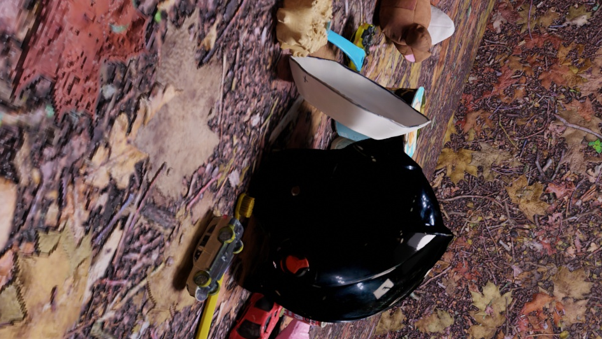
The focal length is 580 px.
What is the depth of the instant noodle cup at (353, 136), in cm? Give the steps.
Edges: (333, 130), (418, 130)
Actual span ~ 13.0 cm
Span in pixels = 418 - 333 = 85 px
Distance = focal length * actual span / span in pixels = 580 * 13.0 / 85 = 88.7 cm
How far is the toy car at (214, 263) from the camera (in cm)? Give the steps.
Edges: (236, 218), (189, 293)
Actual span ~ 9.0 cm
Span in pixels = sqrt((236 - 189)**2 + (293 - 218)**2) = 89 px
Distance = focal length * actual span / span in pixels = 580 * 9.0 / 89 = 58.7 cm
